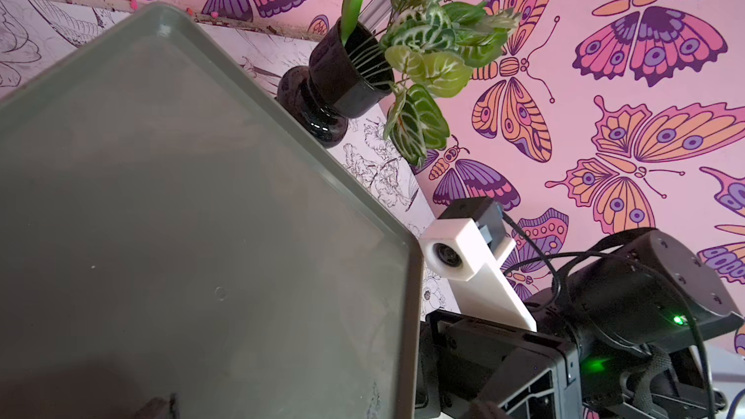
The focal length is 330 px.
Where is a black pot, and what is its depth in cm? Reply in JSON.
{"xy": [325, 92], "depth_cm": 36.7}
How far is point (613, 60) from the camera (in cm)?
53.8
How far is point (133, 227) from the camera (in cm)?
11.8
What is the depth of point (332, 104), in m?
0.38
